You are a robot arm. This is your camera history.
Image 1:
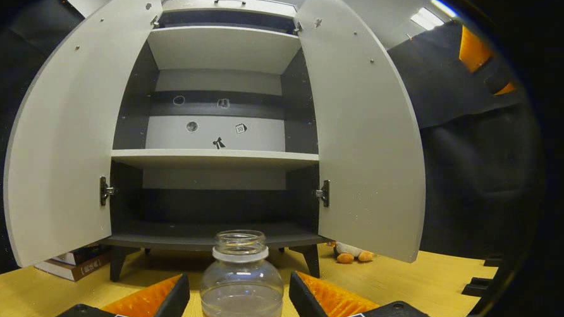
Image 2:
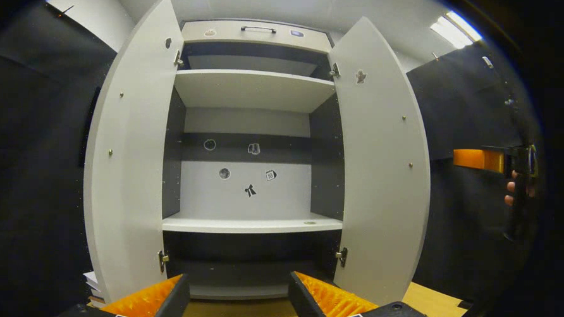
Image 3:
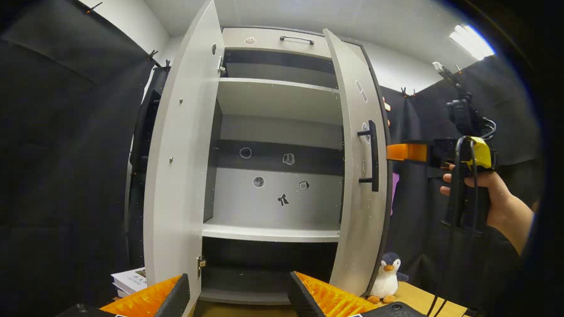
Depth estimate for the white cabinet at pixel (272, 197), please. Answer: Roughly 70.3 cm.
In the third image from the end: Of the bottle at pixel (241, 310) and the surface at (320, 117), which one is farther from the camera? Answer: The surface at (320, 117).
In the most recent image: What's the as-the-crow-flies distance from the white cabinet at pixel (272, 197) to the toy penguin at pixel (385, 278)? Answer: Roughly 55.0 cm.
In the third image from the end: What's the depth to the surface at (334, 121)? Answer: Roughly 40.3 cm.
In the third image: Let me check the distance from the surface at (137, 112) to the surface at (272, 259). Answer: Roughly 104.0 cm.
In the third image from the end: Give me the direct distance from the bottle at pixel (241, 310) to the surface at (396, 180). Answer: Roughly 25.6 cm.
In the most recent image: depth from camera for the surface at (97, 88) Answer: Roughly 54.4 cm.
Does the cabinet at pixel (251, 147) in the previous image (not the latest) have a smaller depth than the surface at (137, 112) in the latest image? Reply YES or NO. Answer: YES.
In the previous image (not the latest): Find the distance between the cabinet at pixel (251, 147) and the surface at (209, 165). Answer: Roughly 16.4 cm.
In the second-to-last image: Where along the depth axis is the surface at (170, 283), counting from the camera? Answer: Roughly 10.1 cm.
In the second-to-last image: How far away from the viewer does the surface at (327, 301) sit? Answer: Roughly 8.9 cm.
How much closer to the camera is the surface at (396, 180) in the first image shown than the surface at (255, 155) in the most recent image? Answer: 46.5 cm.
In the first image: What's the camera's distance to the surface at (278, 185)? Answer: Roughly 65.2 cm.
